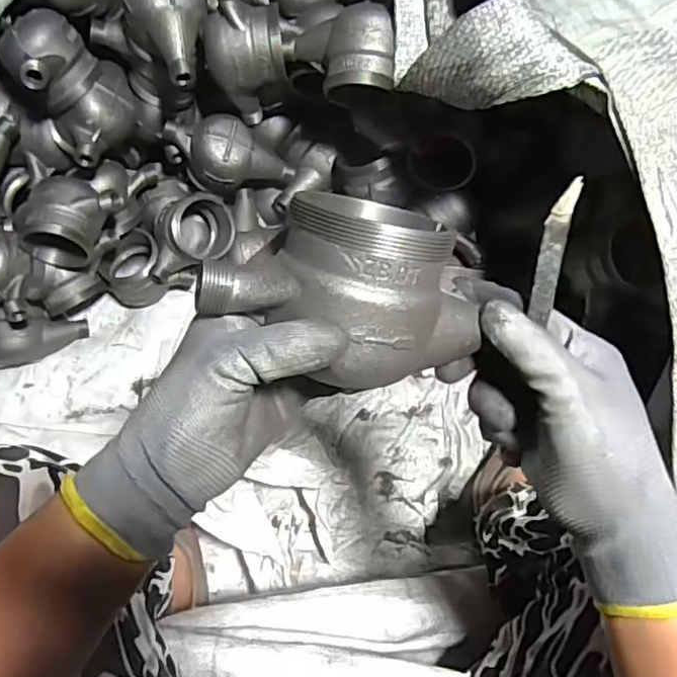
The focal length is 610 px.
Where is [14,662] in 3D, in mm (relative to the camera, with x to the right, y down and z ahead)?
(-131, 131, 245)

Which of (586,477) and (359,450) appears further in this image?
(359,450)

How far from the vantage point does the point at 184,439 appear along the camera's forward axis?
0.845 ft

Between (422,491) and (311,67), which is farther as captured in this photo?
(422,491)

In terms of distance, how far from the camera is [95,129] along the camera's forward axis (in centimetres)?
66.5

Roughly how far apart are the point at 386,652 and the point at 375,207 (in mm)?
368

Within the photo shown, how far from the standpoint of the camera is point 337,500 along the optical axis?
71.1cm

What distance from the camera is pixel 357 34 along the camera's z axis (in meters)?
0.560

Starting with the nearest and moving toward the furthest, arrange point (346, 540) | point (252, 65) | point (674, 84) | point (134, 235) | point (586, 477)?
point (586, 477)
point (674, 84)
point (252, 65)
point (346, 540)
point (134, 235)

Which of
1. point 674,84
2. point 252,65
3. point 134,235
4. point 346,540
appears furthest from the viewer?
point 134,235

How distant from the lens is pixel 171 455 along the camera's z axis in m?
0.260

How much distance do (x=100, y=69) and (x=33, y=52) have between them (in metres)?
0.084

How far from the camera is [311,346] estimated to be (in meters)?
0.249

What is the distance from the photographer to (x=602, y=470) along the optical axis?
282mm

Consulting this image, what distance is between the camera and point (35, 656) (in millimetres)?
251

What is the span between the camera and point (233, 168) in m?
0.712

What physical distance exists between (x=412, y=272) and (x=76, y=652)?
221 mm

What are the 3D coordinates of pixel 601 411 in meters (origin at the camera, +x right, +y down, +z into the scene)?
(0.119, 0.033, 0.286)

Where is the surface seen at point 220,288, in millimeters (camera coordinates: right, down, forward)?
(-53, -22, 267)

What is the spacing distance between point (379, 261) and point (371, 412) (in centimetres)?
53.0

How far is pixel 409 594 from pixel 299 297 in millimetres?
367

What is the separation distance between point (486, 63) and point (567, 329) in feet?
0.821

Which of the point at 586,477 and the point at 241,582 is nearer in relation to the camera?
the point at 586,477
